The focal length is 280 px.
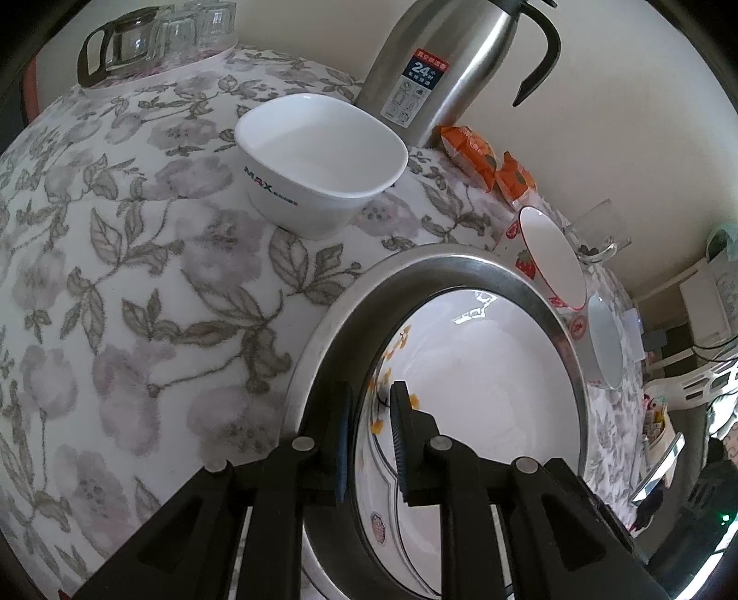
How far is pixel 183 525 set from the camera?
0.045m

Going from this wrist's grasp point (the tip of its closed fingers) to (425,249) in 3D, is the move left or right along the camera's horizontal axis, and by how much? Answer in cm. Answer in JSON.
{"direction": "right", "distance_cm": 3.1}

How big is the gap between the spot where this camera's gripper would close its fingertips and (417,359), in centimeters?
3.2

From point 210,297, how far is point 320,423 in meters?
0.111

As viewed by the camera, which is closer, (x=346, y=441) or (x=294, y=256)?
(x=346, y=441)

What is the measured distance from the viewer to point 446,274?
0.151m

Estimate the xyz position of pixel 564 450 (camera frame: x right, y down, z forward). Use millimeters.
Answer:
(149, 101, 159)

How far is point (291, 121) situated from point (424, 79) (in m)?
0.152

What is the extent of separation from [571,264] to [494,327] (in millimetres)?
180

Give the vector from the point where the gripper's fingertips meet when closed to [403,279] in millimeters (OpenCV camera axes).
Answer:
(17, -53, 5)

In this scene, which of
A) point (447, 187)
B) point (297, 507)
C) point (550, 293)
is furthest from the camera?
point (447, 187)

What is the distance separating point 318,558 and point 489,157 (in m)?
0.402

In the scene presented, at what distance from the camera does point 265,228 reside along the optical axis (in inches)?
7.16

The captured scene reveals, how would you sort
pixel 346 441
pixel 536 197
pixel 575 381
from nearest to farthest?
pixel 346 441, pixel 575 381, pixel 536 197

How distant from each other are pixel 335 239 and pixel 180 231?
0.114 m

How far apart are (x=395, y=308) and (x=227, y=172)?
0.577 ft

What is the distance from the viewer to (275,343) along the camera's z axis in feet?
0.528

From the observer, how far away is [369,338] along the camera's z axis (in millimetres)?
119

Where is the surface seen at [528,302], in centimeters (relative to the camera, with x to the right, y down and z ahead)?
(11.4, -1.1, 17.9)

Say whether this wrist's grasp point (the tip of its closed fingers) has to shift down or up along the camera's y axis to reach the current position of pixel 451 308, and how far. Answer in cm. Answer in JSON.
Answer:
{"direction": "up", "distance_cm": 4.0}

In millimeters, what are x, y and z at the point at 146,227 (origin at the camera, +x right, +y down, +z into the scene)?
(-155, -63, 146)

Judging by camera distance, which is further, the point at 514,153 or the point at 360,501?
the point at 514,153

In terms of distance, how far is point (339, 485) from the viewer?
6.8cm

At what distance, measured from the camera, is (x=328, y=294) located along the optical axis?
185 mm

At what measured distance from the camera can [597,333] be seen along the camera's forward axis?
277mm

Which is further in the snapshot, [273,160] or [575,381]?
[273,160]

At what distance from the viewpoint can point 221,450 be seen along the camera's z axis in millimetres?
128
